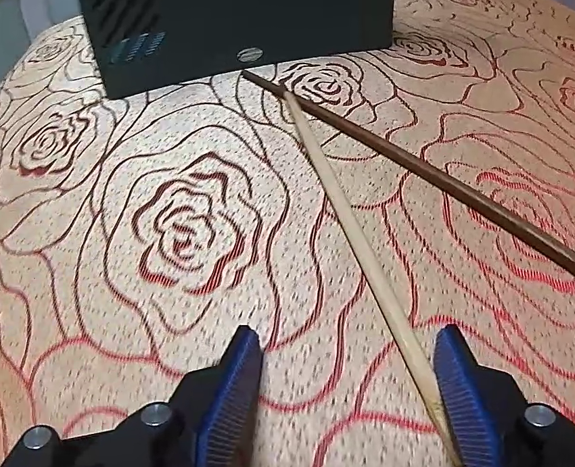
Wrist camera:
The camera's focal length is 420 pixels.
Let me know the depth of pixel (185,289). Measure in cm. 15.0
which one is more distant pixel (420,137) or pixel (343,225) pixel (420,137)
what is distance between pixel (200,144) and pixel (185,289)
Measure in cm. 9.1
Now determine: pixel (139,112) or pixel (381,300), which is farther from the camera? pixel (139,112)
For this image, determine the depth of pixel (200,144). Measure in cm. 21.1
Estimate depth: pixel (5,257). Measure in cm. 17.1
